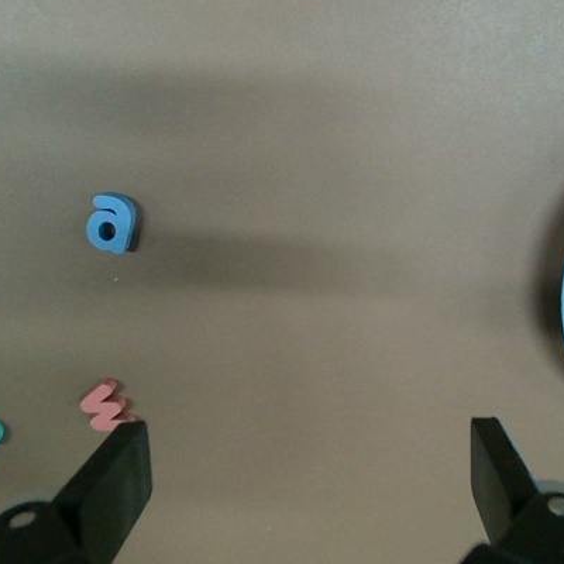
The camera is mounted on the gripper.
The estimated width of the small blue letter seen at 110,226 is 2.6 cm.
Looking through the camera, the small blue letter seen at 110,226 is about 31.6 cm away.
